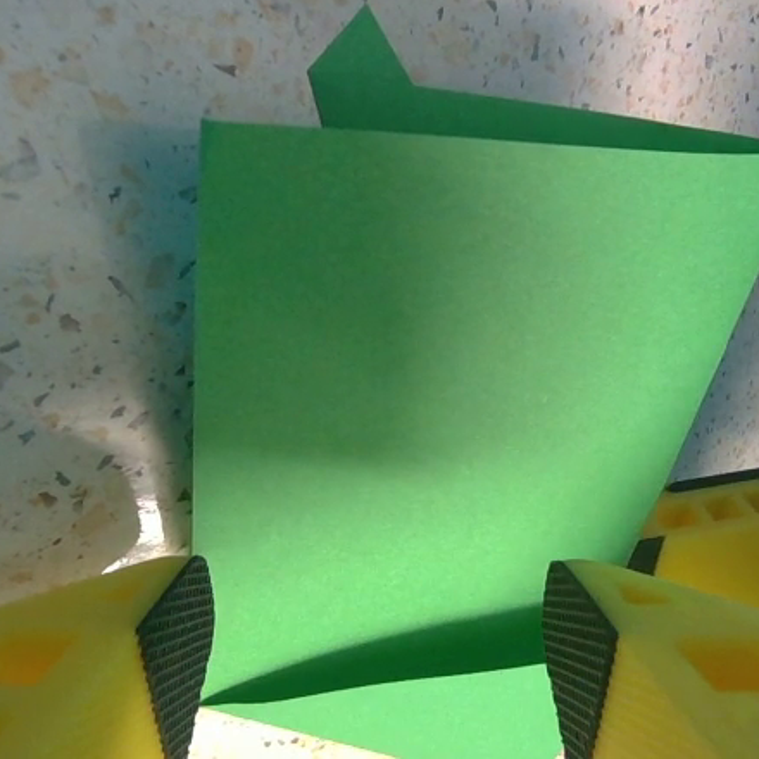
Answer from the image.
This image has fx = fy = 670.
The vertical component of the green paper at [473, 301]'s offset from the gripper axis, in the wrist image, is 33 millimetres up.
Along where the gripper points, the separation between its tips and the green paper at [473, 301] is 24 millimetres.
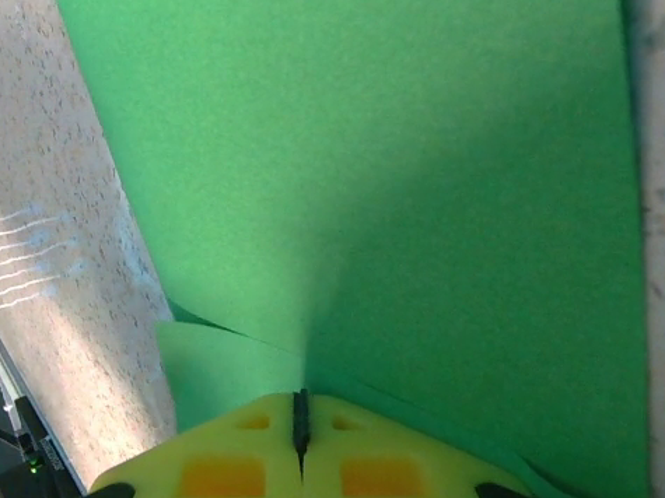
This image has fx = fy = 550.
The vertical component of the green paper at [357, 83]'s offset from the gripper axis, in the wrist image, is 58 millimetres up.
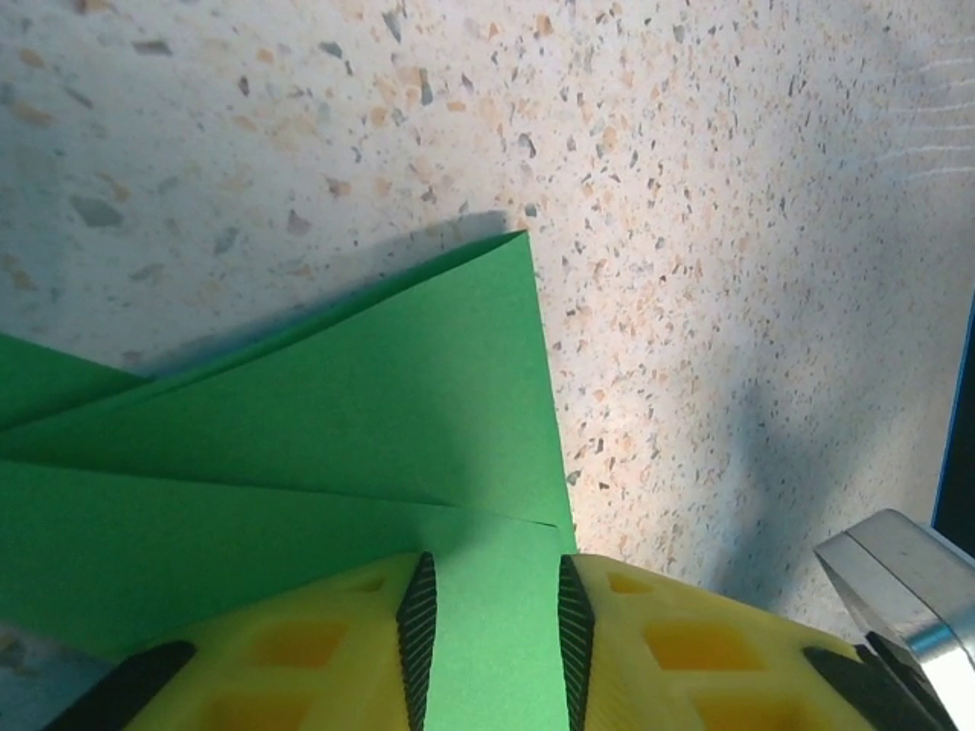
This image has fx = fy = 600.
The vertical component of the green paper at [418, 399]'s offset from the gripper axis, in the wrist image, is 28 millimetres up.
